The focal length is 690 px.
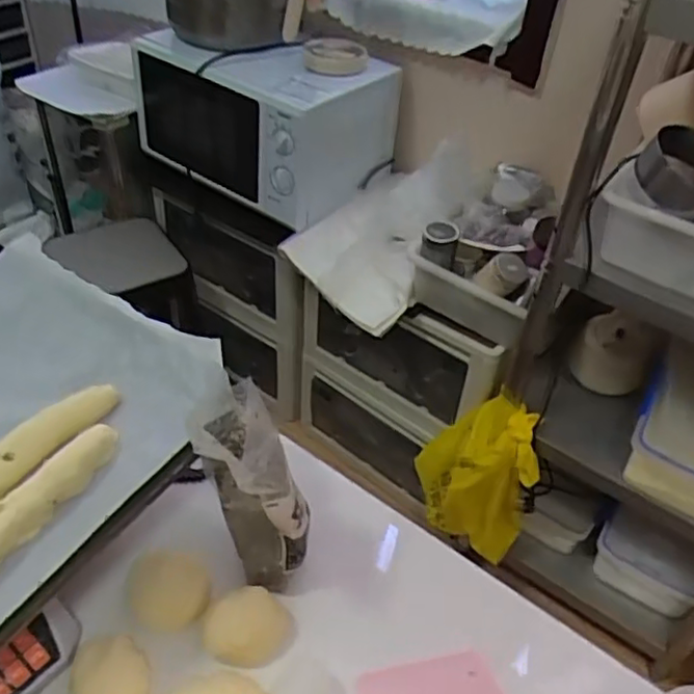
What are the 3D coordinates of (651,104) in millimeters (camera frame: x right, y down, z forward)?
(477, -380, 1077)

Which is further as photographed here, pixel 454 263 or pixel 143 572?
pixel 454 263

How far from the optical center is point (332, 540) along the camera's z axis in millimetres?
656

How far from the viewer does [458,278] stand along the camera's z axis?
1.20 m

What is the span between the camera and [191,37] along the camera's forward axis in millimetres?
1519

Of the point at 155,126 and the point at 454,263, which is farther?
the point at 155,126

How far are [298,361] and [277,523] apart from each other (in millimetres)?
1123

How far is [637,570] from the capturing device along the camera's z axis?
4.512 feet

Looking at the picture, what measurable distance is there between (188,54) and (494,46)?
0.65 m

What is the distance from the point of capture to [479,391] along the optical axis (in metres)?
1.33

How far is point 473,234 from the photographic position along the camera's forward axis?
1320 millimetres

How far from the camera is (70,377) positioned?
2.041 feet

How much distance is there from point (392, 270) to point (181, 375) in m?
0.79

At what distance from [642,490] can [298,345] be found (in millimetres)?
803

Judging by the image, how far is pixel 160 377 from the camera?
0.62 meters

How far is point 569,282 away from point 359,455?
785 millimetres

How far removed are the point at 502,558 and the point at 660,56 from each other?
3.183 feet

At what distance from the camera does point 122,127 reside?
1.60 meters

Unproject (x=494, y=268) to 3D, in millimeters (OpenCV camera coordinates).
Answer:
(253, -135, 1182)

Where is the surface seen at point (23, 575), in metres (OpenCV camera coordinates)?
(-0.237, 0.167, 0.504)

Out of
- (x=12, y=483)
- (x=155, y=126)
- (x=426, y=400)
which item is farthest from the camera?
(x=155, y=126)

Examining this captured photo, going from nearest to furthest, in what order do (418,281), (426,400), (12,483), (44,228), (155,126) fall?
(12,483) < (418,281) < (426,400) < (155,126) < (44,228)
